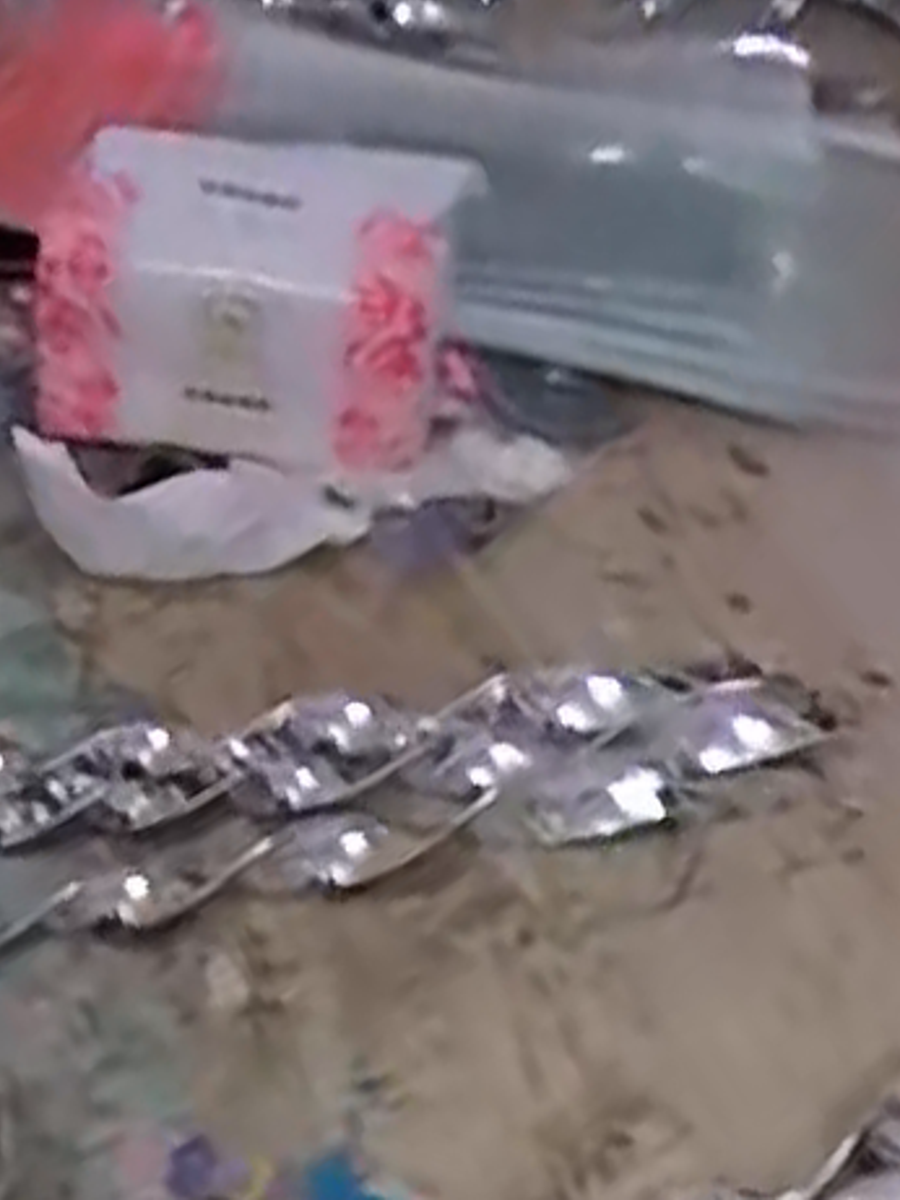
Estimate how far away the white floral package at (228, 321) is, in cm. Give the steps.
Opposite edges: (34, 293), (447, 293)
Actual span: about 14.3 cm
Apparent span = 447 - 34 = 413 px
Focal length: about 1710 px
Distance from the camera = focal length * actual span / apparent span = 1710 * 14.3 / 413 = 59.2 cm
